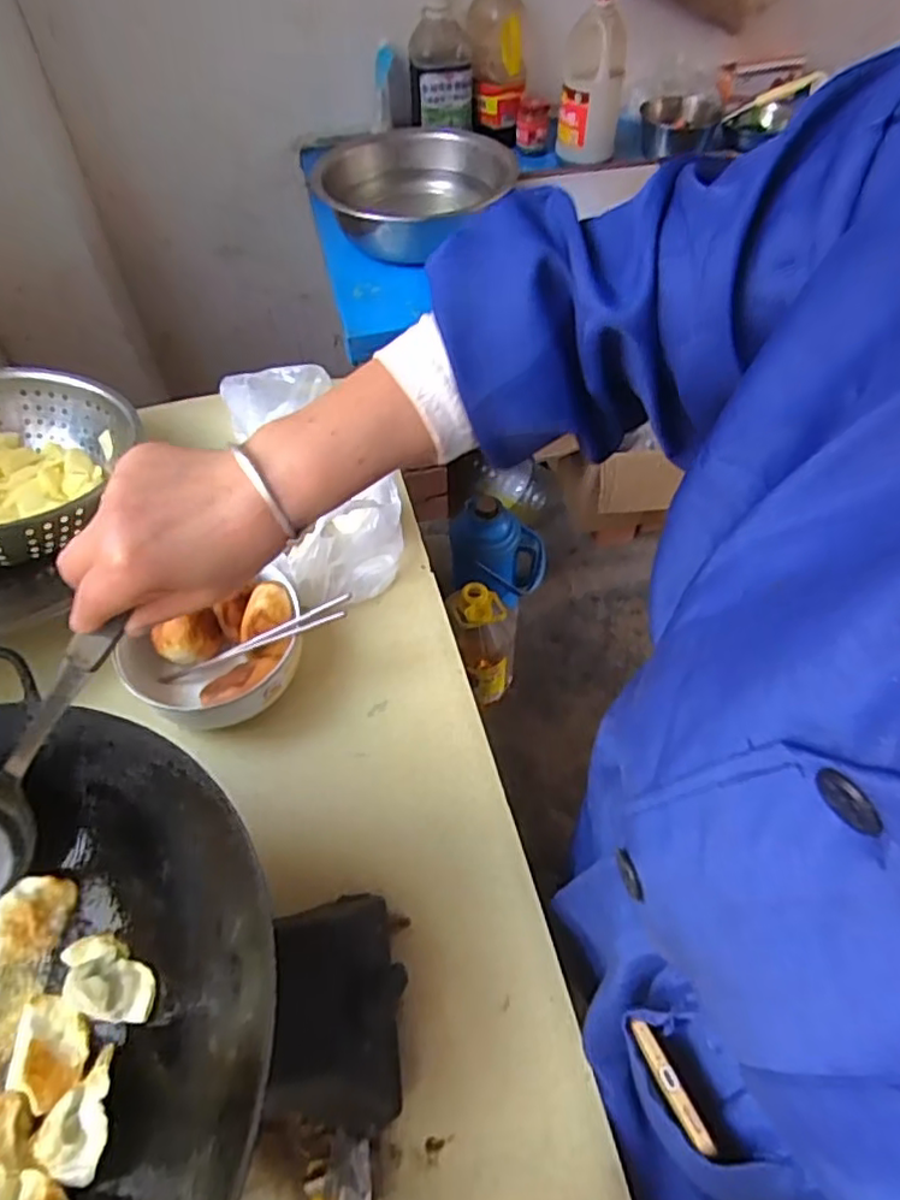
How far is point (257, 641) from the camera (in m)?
0.706
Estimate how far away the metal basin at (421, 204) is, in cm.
126.5
